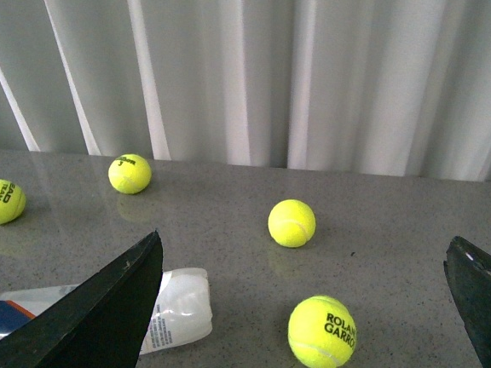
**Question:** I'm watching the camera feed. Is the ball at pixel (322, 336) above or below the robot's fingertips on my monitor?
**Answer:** The ball at pixel (322, 336) appears below the robot's fingertips in the picture.

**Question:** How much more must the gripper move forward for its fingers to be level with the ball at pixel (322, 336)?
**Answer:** Around 4.6 inches forward.

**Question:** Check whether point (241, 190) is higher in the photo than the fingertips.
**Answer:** Yes.

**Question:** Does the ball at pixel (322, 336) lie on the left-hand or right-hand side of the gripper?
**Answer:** Easy: right.

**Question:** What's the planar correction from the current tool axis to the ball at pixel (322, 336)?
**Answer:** The gripper should go 1.6 inches right and 8.7 inches down.

